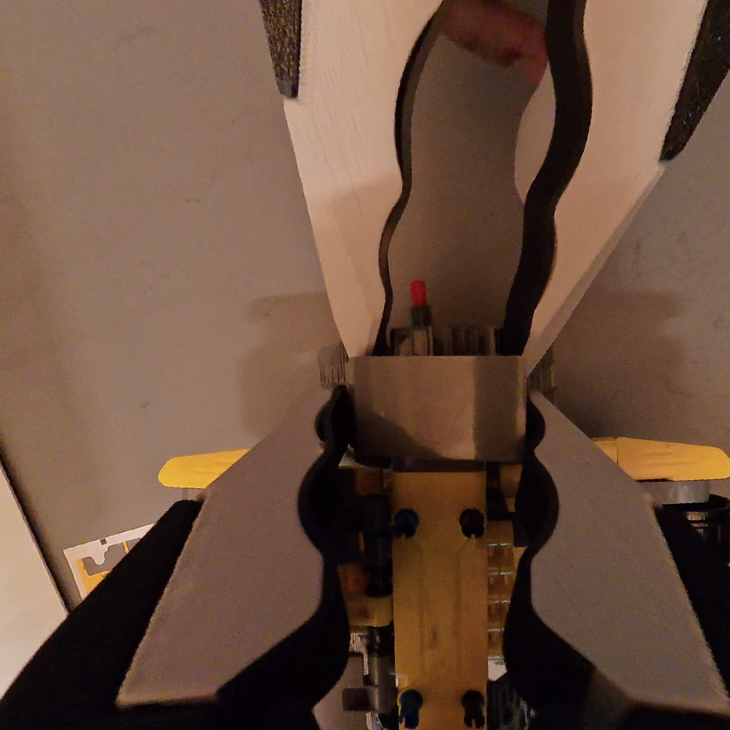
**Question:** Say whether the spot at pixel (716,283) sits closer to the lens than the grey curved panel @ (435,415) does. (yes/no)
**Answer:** no

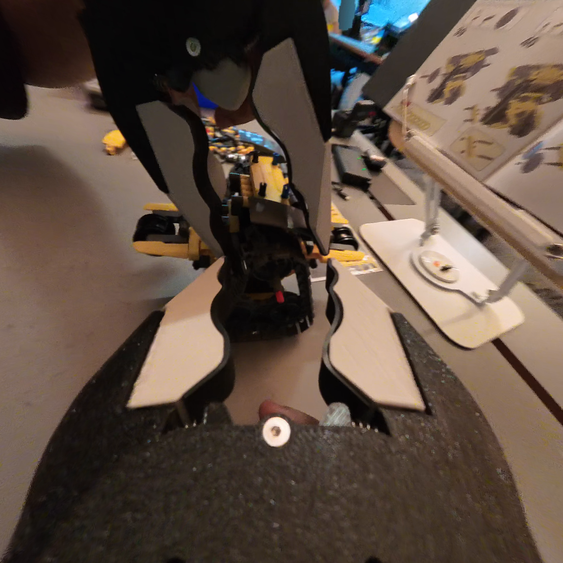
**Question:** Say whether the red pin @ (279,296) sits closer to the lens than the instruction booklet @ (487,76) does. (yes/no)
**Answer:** yes

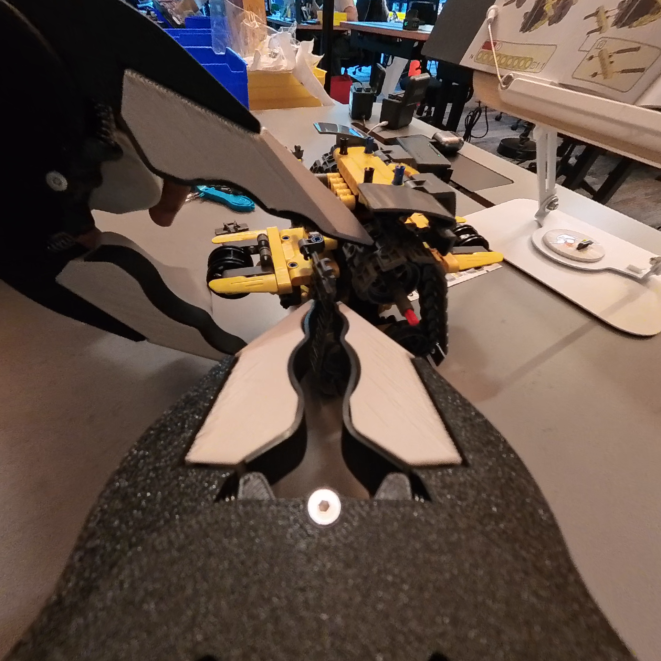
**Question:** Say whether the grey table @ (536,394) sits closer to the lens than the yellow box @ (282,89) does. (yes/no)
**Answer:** yes

